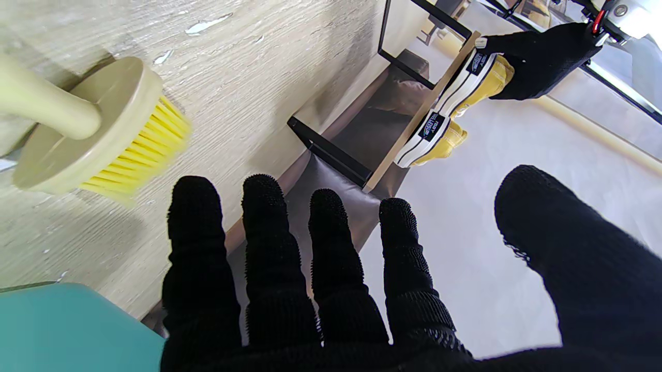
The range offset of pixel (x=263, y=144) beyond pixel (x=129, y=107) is 27 centimeters.
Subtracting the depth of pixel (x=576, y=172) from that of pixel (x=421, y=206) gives -16 centimeters.
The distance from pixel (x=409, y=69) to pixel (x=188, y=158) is 52 centimeters.
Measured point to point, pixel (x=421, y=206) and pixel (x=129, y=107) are 57 centimeters apart.
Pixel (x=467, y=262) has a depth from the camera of 58 centimeters.
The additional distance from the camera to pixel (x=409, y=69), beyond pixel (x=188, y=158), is 36 centimeters.
